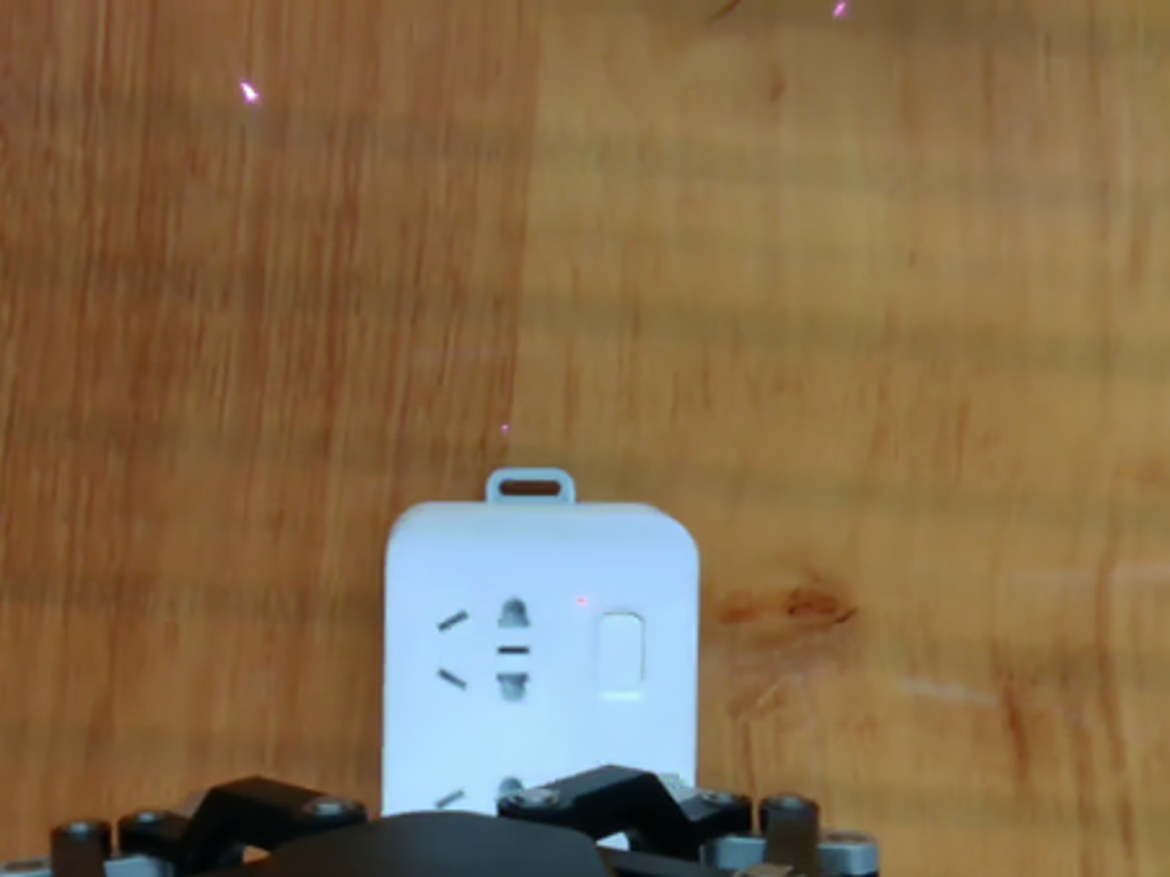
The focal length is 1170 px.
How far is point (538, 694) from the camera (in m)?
0.28
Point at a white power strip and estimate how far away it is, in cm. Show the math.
Location: (538, 579)
Edge pixels: (385, 640), (696, 646)
Apparent size = sqrt((696 - 385)**2 + (646 - 640)**2) = 311 px
Actual size ~ 7.3 cm
Distance from the camera = focal length * actual size / apparent size = 1170 * 7.3 / 311 = 27.5 cm
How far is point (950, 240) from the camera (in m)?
0.30
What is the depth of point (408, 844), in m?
0.13
